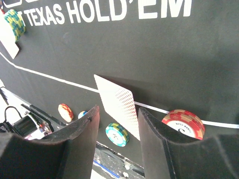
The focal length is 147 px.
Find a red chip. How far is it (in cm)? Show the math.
Position in the image: (184, 124)
Endpoints: (168, 113), (204, 131)
Size in pixels = √((204 − 168)² + (131 − 113)²) = 40 px
Physical size ≈ 3.7 cm
Depth = focal length × physical size / size in pixels = 147 × 3.7 / 40 = 13.6 cm
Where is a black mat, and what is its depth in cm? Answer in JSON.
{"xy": [156, 55], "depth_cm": 13.3}
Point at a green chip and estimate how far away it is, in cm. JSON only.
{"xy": [117, 134], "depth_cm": 22.4}
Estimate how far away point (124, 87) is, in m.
0.18
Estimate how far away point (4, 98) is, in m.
0.69
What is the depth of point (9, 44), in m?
0.32
